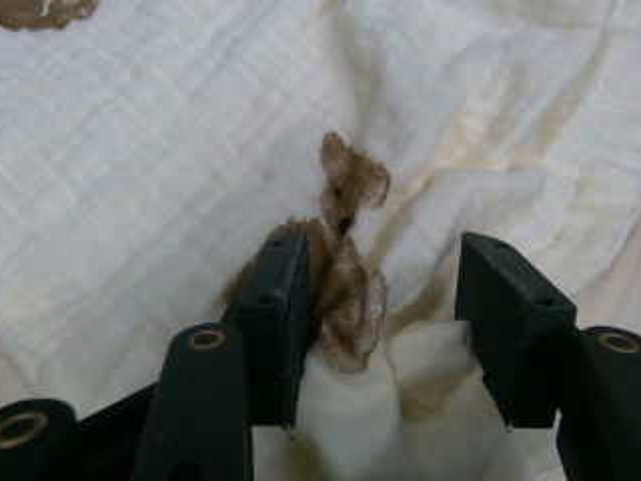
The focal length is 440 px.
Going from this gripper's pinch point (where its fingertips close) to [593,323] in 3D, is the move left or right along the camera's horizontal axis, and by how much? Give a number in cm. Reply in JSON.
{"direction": "right", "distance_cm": 5.4}

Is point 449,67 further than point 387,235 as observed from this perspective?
Yes

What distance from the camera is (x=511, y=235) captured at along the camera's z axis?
0.100 m

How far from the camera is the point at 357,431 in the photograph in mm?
75

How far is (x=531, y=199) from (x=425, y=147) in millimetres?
29

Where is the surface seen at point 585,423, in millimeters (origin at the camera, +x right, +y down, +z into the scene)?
(38, 26, 60)

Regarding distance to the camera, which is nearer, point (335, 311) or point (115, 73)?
point (335, 311)

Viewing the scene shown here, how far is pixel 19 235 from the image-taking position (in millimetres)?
121

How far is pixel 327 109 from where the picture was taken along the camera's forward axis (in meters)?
0.137

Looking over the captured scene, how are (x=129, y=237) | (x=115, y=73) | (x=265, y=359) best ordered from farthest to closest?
1. (x=115, y=73)
2. (x=129, y=237)
3. (x=265, y=359)

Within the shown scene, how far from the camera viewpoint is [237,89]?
141 mm

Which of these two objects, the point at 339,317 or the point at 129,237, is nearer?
the point at 339,317

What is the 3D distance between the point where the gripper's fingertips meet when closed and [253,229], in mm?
36

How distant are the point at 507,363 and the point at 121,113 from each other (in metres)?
0.129

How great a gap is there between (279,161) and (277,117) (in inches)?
0.65

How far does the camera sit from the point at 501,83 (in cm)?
12.1

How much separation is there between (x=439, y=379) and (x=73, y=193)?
0.360 ft

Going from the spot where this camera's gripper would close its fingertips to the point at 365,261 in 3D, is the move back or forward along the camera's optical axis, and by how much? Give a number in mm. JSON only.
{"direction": "back", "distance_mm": 24}

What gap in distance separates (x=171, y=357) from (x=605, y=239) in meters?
0.118

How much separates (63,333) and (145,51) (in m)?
0.095

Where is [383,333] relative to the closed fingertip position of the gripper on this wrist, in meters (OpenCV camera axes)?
(-0.004, 0.011, -0.026)

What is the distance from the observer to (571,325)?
0.066 m

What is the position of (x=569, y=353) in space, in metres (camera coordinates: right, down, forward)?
(0.039, 0.018, 0.065)

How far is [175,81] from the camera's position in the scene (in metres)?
0.143

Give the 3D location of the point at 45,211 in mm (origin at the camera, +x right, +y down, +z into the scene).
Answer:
(-76, -8, 124)

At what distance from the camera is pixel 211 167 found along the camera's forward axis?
0.424ft

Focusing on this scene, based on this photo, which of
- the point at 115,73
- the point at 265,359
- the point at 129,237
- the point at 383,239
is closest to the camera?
the point at 265,359
